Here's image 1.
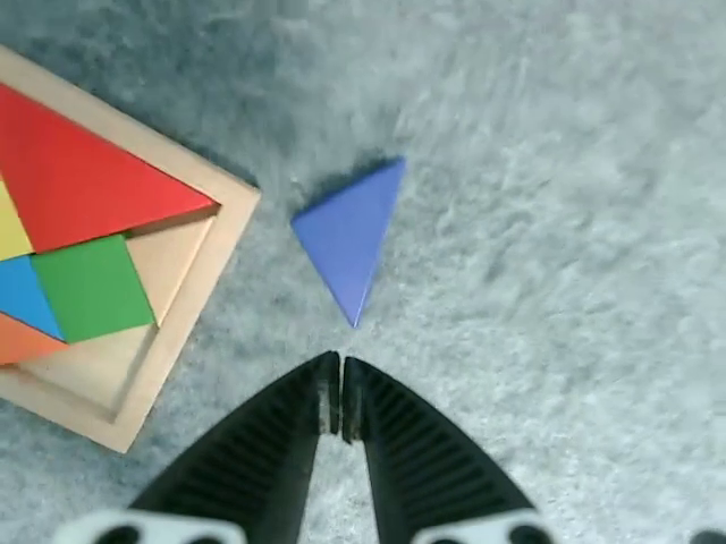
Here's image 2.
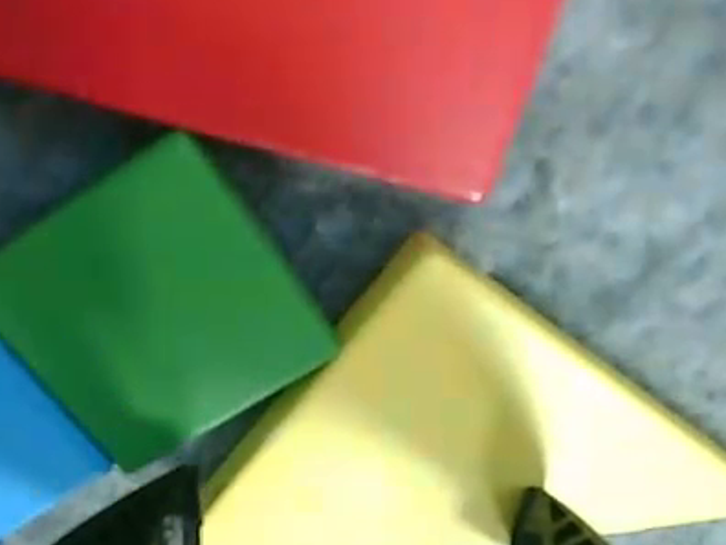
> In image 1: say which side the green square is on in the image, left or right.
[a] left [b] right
[a]
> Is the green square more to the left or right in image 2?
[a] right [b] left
[b]
